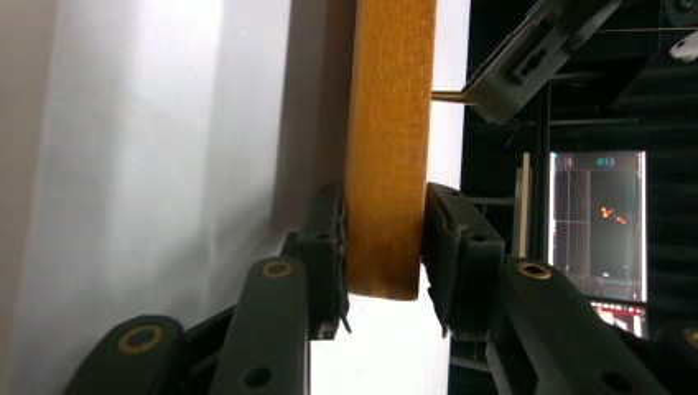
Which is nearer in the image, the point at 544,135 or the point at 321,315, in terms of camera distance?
the point at 321,315

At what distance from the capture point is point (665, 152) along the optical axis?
61.94 inches

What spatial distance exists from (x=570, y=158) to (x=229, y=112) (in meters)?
1.962

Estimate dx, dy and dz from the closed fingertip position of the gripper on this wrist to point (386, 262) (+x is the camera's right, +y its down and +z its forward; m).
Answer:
(0.001, 0.010, -0.021)

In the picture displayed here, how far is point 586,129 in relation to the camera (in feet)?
5.540

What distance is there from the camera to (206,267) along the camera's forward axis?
8.8 cm

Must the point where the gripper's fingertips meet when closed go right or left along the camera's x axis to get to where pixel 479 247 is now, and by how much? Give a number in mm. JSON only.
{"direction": "right", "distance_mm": 17}

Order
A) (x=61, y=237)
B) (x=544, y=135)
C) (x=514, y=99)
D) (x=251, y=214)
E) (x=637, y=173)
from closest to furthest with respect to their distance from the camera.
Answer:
(x=61, y=237) → (x=251, y=214) → (x=514, y=99) → (x=544, y=135) → (x=637, y=173)

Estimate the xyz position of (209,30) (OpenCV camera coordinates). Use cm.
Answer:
(-3.3, -4.0, 8.5)

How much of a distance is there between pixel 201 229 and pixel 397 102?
0.186 feet

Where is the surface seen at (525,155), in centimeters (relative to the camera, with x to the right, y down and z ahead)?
(65.3, -15.3, 131.0)

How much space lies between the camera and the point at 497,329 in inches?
2.75

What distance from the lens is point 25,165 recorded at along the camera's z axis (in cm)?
5.4

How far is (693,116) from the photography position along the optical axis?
5.045 feet

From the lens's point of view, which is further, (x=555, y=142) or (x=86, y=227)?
(x=555, y=142)

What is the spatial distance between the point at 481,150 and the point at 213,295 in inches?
74.75

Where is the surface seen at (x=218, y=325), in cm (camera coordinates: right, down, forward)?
(-2.5, 2.5, 6.9)

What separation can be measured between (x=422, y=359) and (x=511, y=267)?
299 mm

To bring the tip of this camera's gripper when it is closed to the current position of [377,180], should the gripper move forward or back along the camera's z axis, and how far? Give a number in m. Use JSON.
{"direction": "back", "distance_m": 0.022}

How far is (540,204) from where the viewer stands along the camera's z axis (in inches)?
49.09

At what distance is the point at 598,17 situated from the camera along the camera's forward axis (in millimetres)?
148

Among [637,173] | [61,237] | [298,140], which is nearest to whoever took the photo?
[61,237]

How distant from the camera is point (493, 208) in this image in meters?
1.789

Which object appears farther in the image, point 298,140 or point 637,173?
point 637,173

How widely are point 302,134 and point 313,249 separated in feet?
0.200

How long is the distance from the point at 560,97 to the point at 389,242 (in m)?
2.006

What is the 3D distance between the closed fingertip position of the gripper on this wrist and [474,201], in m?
1.808
